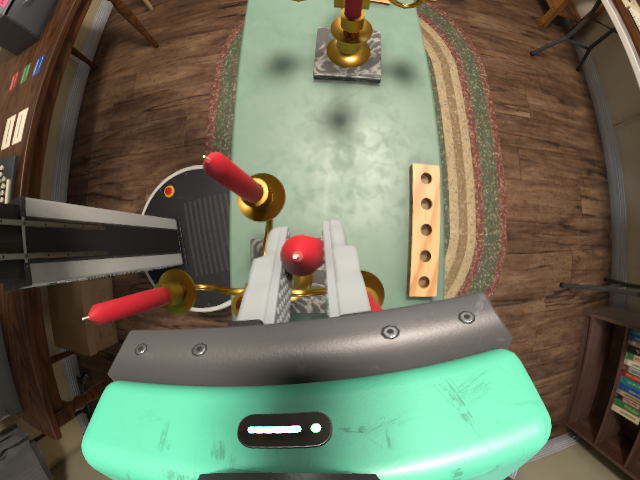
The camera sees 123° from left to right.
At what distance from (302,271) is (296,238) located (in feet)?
0.04

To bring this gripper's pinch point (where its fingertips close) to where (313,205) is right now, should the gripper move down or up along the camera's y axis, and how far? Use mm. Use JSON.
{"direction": "up", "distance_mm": 60}

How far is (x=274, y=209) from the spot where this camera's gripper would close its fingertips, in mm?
164

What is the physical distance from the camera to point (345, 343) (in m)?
0.07

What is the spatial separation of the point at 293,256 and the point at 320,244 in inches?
1.22

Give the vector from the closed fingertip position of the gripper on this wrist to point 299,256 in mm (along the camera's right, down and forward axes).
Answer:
(-1, 7, -55)

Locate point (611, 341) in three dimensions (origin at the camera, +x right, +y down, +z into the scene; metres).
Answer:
(1.828, 0.637, 1.150)

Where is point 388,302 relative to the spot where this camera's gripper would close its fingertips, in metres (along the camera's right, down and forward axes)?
(0.129, 0.112, 0.352)

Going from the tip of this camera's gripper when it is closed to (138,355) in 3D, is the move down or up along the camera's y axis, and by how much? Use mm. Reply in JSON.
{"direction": "down", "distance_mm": 34}

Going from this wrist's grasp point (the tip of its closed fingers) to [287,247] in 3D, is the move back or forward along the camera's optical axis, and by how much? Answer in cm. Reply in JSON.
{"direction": "back", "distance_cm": 4.8}

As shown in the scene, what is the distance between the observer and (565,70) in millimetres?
1264

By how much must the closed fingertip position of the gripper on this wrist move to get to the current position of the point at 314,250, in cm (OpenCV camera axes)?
(0.5, 0.5, -4.8)

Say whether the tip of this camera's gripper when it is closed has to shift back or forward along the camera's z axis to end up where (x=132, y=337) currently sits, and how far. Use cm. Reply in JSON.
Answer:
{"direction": "back", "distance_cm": 8.7}

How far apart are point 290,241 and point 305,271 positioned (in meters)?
0.01

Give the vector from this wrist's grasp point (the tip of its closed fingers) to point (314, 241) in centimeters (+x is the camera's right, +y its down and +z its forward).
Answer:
(0.4, 0.1, -4.5)

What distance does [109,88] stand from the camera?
54.72 inches

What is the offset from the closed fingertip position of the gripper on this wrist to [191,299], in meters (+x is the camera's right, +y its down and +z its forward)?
(-0.143, 0.070, 0.157)

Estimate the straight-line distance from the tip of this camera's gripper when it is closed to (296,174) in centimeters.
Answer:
38.1

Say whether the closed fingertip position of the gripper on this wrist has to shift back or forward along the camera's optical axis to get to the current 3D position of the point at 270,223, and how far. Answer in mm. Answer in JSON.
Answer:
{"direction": "forward", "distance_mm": 193}

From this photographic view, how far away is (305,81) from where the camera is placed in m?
0.53
